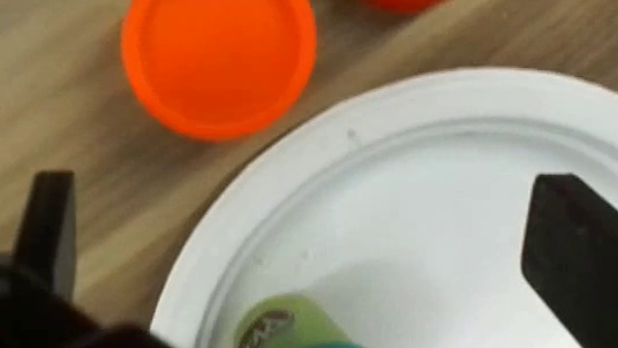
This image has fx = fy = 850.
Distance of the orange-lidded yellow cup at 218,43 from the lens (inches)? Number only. 8.7
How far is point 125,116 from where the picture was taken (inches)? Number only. 10.7
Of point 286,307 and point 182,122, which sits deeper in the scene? point 286,307
